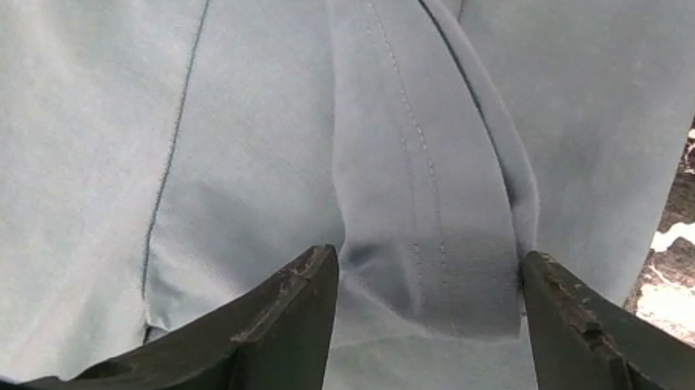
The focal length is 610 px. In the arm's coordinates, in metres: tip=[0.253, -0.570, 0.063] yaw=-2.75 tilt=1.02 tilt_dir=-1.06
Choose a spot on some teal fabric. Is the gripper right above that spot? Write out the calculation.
Teal fabric: at (206, 89)
Spot straight below the gripper: (443, 271)
Gap right in the image ≈ -0.085 m
Gap up in the image ≈ 0.061 m
Image right, in the arm's axes = (cos(yaw), sin(yaw)) = (cos(-2.75), sin(-2.75)) = (-0.924, -0.382)
Image up, in the arm's axes = (-sin(yaw), cos(yaw)) = (0.382, -0.924)
Move = gap right · image right + gap up · image up = -0.085 · (-0.924, -0.382) + 0.061 · (0.382, -0.924) = (0.102, -0.024) m
Target = tip + move = (0.253, -0.570) + (0.102, -0.024) = (0.355, -0.594) m
Distance to move = √(0.102² + (-0.024)²) = 0.105 m
Lined up (within 0.02 m)? 0.105 ≥ 0.02, so no
